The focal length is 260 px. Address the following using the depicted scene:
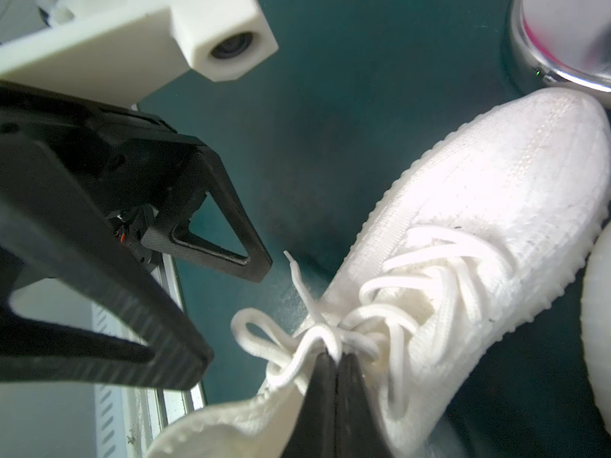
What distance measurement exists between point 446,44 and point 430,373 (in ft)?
0.730

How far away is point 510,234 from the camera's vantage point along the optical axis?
0.300ft

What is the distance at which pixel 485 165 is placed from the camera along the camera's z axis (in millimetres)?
108

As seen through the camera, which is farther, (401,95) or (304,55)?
(304,55)

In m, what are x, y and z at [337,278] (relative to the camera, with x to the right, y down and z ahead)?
(0.016, 0.022, 0.124)

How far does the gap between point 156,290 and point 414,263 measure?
9.2cm

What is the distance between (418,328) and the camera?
0.086m

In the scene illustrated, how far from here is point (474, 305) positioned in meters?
0.083

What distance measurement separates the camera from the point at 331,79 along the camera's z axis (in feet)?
0.800

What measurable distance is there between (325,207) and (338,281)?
0.092m

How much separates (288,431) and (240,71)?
0.130 metres

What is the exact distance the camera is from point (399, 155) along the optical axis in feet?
0.607

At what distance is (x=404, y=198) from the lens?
121 millimetres

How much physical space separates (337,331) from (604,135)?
0.136m

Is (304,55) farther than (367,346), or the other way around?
(304,55)

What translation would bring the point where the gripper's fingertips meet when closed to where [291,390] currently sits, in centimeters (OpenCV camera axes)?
(-1.4, 0.6, 0.1)

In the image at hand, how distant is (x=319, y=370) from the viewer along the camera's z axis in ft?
0.273

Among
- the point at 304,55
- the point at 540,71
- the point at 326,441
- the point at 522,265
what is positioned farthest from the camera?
the point at 304,55

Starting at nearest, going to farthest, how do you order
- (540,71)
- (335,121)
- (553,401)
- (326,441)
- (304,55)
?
(326,441), (553,401), (540,71), (335,121), (304,55)

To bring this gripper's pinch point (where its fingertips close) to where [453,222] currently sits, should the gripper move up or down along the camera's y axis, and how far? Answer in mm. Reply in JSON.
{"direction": "up", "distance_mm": 52}

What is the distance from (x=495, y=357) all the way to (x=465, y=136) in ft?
0.351

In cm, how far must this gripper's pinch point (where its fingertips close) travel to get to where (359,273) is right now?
4.0

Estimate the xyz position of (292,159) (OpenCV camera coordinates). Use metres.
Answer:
(-0.011, -0.061, 0.239)

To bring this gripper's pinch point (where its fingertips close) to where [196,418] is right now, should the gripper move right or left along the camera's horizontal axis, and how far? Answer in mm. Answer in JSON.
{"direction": "left", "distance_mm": 49}

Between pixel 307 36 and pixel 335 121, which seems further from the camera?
pixel 307 36

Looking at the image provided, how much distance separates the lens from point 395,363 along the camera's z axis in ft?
0.271

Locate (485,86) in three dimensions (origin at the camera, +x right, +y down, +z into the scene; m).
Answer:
(0.126, -0.092, 0.166)
